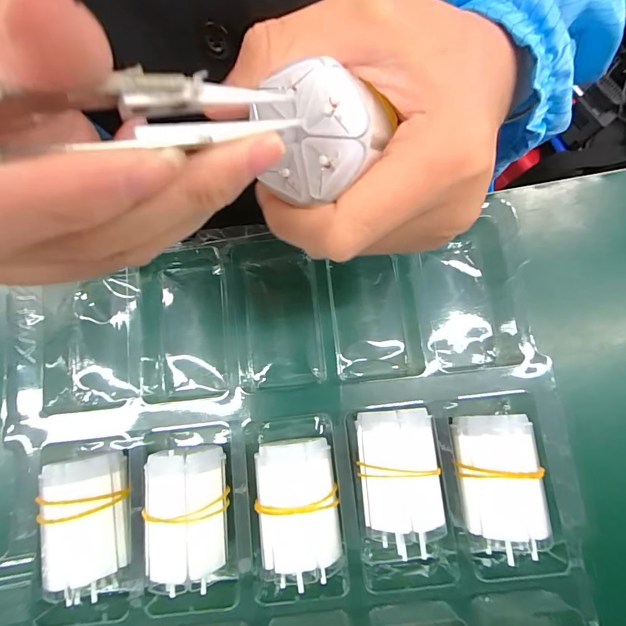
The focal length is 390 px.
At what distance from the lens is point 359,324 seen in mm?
233

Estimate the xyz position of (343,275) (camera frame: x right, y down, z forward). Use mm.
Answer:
(19, -23, 237)

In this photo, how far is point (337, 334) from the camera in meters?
0.233

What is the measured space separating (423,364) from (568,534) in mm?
104

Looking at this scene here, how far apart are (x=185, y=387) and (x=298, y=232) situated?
0.152 m

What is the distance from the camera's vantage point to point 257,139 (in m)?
0.090

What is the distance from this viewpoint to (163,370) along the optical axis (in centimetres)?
23.1

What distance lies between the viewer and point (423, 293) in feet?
0.781

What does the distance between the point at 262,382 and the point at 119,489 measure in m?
0.089

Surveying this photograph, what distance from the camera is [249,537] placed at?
18.9 centimetres

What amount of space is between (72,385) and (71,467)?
58 mm

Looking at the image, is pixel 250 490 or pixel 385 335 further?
pixel 385 335

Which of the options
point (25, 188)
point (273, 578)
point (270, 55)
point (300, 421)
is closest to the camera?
point (25, 188)

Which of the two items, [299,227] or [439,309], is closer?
[299,227]

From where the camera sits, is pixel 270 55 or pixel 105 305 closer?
pixel 270 55

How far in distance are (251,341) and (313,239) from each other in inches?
5.15

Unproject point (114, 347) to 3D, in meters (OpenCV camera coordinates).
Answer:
(-0.122, 0.021, 0.236)

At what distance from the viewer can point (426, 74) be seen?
4.43 inches

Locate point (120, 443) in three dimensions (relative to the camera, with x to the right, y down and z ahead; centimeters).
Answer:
(-11.1, 7.5, 22.3)

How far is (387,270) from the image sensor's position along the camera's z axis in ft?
0.781

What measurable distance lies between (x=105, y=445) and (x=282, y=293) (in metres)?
0.134

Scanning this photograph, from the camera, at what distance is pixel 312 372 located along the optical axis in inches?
9.03

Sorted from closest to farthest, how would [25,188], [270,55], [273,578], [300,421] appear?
[25,188] < [270,55] < [273,578] < [300,421]
